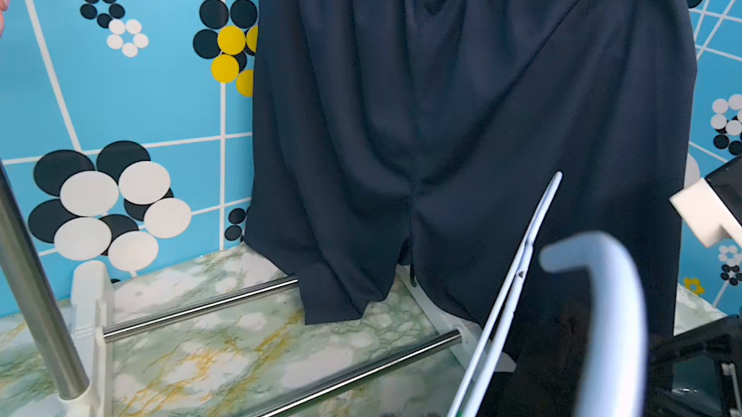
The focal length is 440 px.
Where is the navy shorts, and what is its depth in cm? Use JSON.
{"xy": [466, 65], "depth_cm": 36.8}
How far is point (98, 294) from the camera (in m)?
0.514
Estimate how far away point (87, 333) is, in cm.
47.0
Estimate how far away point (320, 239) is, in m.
0.559
